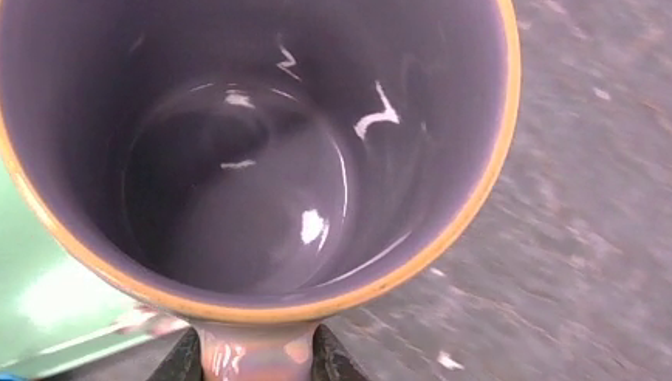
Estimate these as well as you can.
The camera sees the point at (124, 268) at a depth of 9.6 centimetres.
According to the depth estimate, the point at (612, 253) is 37.5 centimetres from the camera.
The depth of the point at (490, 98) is 11.8 centimetres.
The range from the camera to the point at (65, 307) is 31.1 centimetres.
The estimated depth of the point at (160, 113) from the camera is 15.8 centimetres.
